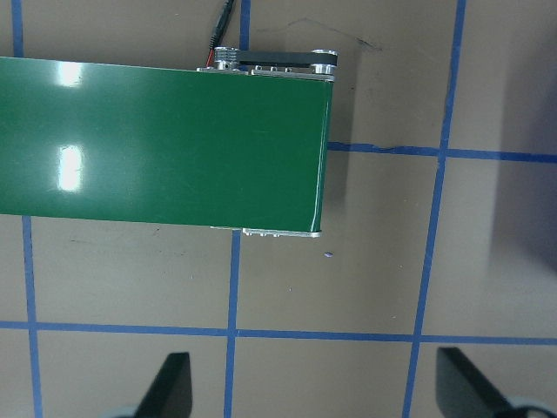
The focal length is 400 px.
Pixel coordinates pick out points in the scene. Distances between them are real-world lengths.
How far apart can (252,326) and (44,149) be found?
1.004ft

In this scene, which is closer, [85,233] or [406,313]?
[85,233]

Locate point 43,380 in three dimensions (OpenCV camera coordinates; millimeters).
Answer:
(-304, 219, 511)

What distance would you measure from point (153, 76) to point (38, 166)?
14.3 cm

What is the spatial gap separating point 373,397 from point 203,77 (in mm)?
453

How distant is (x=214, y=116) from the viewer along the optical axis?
38.8cm

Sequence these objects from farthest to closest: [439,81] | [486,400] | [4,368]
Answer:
[4,368]
[439,81]
[486,400]

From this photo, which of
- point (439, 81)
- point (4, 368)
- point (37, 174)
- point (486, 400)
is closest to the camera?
point (486, 400)

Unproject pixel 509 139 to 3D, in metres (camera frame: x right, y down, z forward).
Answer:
(0.270, -0.081, 0.477)

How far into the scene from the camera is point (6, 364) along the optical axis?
50.4 centimetres

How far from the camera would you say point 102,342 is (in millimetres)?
504

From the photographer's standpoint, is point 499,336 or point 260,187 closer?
point 260,187

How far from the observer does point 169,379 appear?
124 mm

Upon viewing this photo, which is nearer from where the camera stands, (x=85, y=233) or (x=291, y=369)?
(x=85, y=233)

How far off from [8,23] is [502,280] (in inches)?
25.52

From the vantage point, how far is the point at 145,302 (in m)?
0.496

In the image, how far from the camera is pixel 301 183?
0.404m

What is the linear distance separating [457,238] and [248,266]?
26.1 cm

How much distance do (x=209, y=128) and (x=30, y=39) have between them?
0.229 metres

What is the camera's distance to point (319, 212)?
1.351 ft

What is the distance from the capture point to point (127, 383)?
0.517 m

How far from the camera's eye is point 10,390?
0.512 m

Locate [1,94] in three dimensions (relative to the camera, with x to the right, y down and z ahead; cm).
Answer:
(-26.4, -10.7, 37.6)
